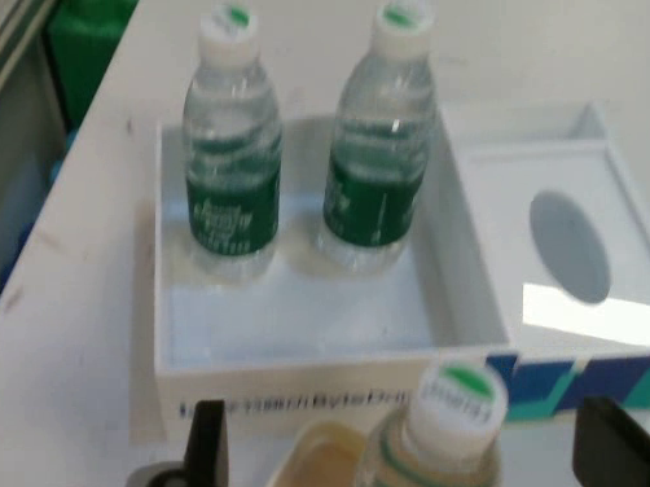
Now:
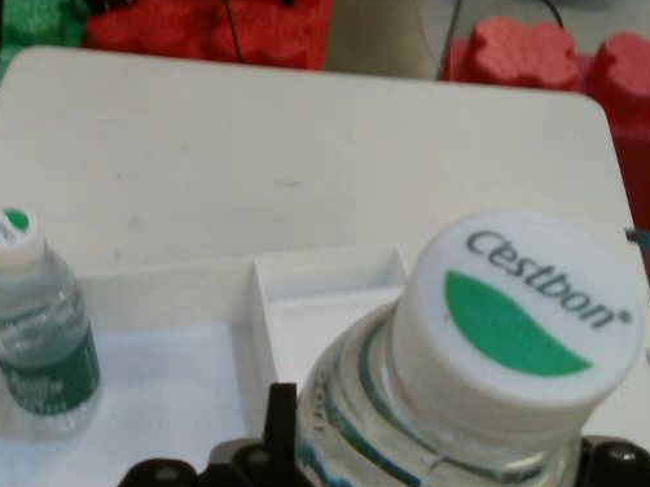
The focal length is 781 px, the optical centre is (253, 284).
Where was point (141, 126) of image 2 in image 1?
[298, 5]
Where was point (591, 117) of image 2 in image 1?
out of view
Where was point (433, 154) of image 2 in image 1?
[608, 35]
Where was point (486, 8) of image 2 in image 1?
out of view
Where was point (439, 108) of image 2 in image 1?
out of view
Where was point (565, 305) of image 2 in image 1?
out of view
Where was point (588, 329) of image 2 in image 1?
out of view
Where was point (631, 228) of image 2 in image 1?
out of view
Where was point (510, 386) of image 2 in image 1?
out of view
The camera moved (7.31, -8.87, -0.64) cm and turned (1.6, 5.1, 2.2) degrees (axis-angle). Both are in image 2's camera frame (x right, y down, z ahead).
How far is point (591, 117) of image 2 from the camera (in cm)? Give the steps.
Match in image 1: out of view, so can't triangulate
Estimated depth ~ 77.7 cm
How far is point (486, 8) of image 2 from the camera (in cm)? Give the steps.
Match in image 1: out of view, so can't triangulate
Estimated depth ~ 134.2 cm
